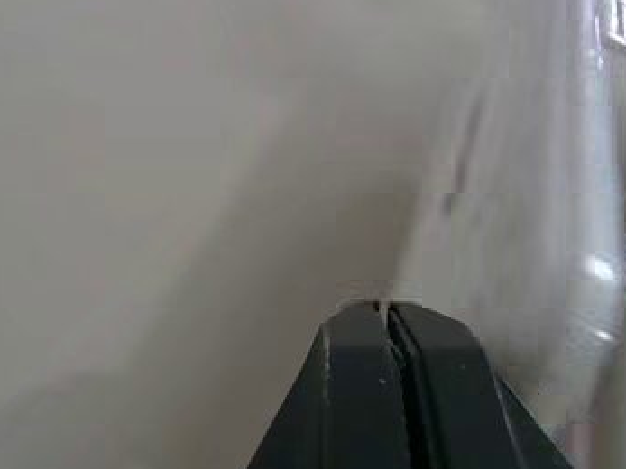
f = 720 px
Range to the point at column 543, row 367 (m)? Approx. 0.084 m.
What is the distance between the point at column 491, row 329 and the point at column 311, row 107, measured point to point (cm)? Approx. 17.8 cm.
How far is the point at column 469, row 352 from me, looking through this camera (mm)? Approx. 76 mm.
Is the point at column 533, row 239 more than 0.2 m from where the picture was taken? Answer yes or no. No.
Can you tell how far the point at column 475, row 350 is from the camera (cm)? Approx. 7.6 cm.
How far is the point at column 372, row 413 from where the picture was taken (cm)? Approx. 6.5 cm.
